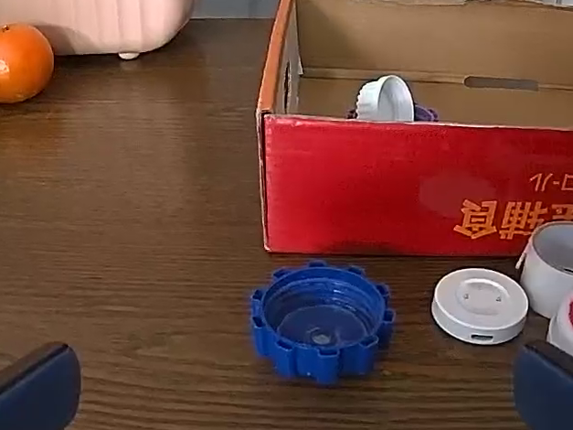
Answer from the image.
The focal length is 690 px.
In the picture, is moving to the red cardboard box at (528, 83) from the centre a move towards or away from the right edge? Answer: Towards
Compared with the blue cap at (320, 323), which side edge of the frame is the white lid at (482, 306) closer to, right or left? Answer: Right
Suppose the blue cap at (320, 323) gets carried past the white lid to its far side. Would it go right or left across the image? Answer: Right
